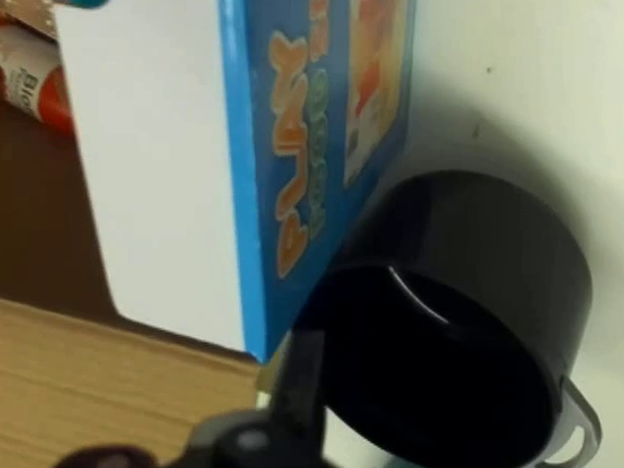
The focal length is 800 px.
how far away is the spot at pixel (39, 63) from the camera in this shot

About 14.1in

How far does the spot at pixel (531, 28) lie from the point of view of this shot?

About 12.3in

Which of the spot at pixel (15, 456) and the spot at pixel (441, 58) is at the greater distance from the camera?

The spot at pixel (441, 58)

